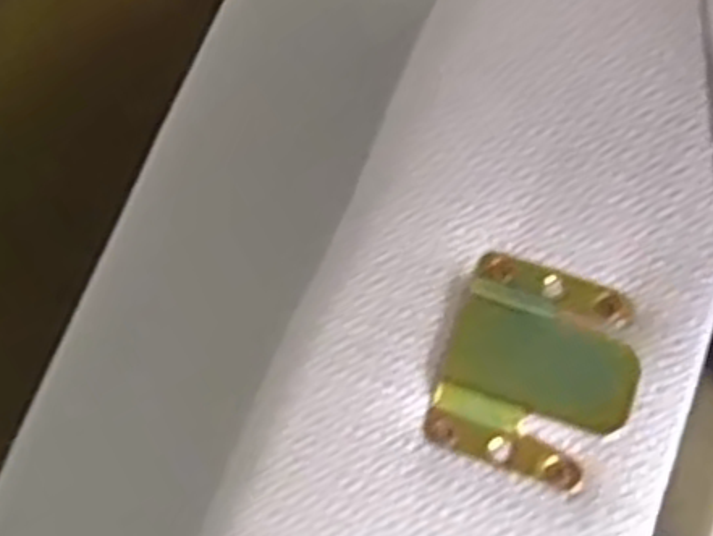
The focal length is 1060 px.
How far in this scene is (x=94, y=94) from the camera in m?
1.513

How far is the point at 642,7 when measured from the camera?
42.2 cm

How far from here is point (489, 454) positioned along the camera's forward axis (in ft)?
1.227

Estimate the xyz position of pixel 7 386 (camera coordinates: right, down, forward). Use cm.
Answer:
(-47.6, 16.1, 142.6)

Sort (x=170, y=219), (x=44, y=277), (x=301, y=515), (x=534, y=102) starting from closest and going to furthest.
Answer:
1. (x=301, y=515)
2. (x=534, y=102)
3. (x=170, y=219)
4. (x=44, y=277)

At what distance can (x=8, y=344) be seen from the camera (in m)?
1.435

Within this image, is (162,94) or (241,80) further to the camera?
(162,94)

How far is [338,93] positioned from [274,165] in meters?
0.127

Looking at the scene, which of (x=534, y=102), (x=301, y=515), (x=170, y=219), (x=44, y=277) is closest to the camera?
(x=301, y=515)

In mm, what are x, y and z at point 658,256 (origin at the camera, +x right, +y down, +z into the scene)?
(111, -4, 394)

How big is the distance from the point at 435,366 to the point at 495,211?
0.212ft

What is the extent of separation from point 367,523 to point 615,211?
146 millimetres

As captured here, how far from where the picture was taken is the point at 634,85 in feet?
1.357

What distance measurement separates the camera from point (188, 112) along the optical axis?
1.348 meters

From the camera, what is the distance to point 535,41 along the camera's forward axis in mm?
422

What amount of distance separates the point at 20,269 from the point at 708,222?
122.4 centimetres

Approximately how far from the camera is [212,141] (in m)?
1.350

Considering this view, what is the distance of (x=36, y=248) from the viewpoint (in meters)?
1.476

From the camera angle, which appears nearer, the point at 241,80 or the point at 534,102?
the point at 534,102

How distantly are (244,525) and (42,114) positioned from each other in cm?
122.2

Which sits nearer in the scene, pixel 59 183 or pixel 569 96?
pixel 569 96

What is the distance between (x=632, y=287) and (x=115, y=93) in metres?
1.254

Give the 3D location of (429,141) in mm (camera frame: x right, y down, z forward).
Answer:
(28, -49, 414)
